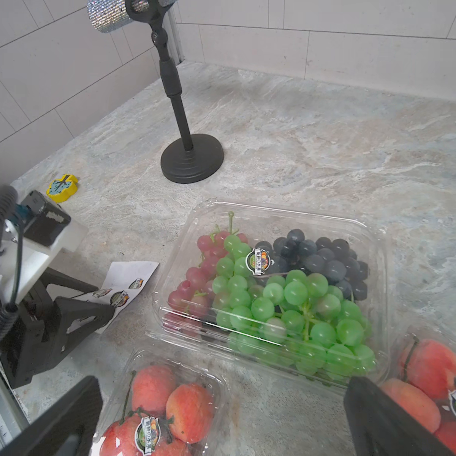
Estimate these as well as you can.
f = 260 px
Next target the label at (148, 429): what gripper-frame move gets the fingertips there in inches? Count right and up and forward as positive.
-2.4, -5.3, 2.4
